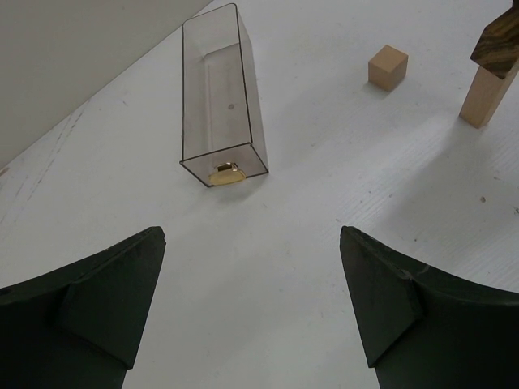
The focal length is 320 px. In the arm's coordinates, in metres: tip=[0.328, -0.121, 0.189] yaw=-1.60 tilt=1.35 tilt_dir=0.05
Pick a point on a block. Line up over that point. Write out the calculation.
Block: pixel (388, 65)
Spot straight below the gripper: (314, 292)
Offset right in the picture ≈ 0.103 m
Offset up in the picture ≈ 0.224 m
Picture right, in the arm's axes = (cos(yaw), sin(yaw)) = (cos(-1.60), sin(-1.60)) = (-0.029, -1.000)
Picture up, in the arm's axes = (-sin(yaw), cos(yaw)) = (1.000, -0.029)
Move = offset right × picture right + offset up × picture up = 0.103 × (-0.029, -1.000) + 0.224 × (1.000, -0.029) = (0.221, -0.109) m
New position = tip + move = (0.328, -0.121) + (0.221, -0.109) = (0.549, -0.230) m
Length of the move = √(0.221² + (-0.109)²) = 0.246 m
Already lined up (within 0.02 m)? 0.246 ≥ 0.02, so no
